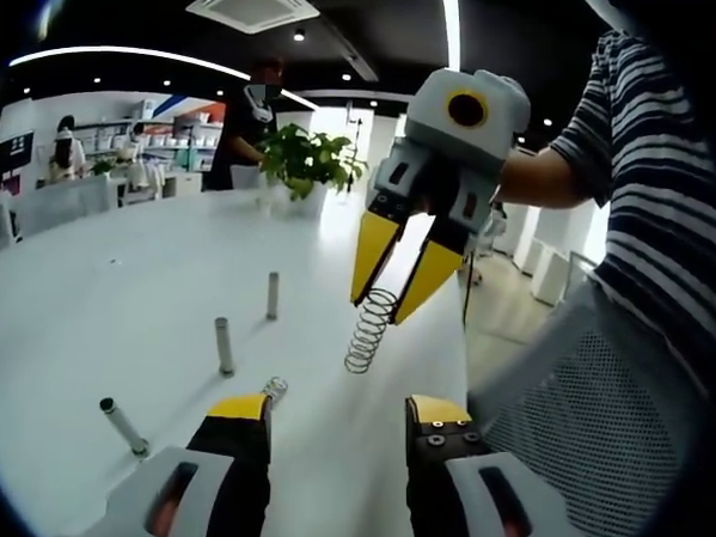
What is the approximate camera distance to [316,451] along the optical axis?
0.144m

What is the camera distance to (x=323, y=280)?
16.11 inches

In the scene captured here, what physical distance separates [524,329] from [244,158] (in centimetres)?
287.7

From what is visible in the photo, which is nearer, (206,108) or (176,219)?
(176,219)

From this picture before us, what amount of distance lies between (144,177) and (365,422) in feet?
9.172

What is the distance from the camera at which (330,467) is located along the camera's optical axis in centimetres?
13.4

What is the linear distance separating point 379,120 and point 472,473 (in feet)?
18.946

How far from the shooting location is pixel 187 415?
0.448 feet

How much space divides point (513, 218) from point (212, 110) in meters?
6.659

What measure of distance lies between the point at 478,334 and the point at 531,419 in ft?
6.867

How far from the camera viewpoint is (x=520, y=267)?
165.18 inches

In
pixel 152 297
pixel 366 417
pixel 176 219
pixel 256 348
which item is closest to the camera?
pixel 366 417

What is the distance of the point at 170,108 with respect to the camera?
311.9 cm

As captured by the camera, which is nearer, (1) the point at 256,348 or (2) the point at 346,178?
(1) the point at 256,348

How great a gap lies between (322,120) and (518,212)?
4725 mm

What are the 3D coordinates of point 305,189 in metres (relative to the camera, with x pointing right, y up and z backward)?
(-0.166, 0.253, -0.770)

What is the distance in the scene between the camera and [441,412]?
8.5cm

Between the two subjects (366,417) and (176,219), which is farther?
(176,219)

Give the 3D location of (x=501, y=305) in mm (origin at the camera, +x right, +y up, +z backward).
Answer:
(1729, -425, -2672)

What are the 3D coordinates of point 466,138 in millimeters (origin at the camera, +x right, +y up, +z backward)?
(73, 88, -142)

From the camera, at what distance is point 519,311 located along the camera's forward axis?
2.612 metres

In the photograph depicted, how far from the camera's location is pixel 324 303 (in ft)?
1.127

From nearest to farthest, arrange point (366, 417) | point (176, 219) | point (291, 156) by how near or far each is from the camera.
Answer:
point (366, 417)
point (176, 219)
point (291, 156)
